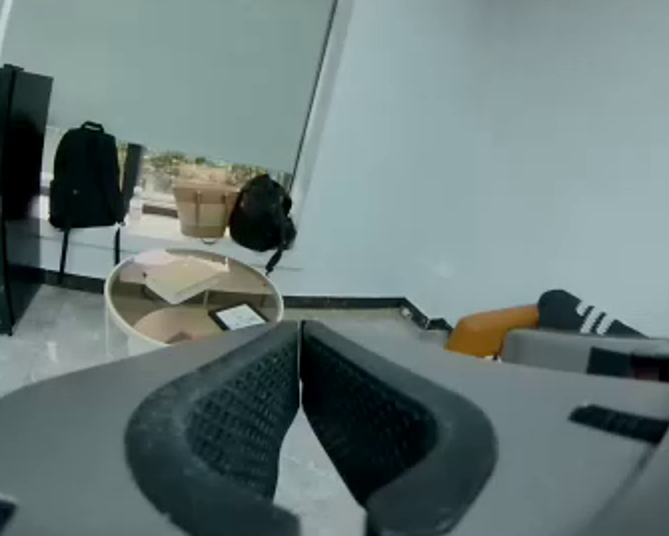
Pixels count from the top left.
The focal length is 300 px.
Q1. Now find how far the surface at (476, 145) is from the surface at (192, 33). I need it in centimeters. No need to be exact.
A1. 192

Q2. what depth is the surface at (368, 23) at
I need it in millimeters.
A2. 1291

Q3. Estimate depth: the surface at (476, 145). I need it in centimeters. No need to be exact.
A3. 188

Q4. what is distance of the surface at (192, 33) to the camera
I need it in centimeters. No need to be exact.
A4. 112

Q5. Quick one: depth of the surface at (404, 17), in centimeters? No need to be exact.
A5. 136

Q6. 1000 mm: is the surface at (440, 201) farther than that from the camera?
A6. yes

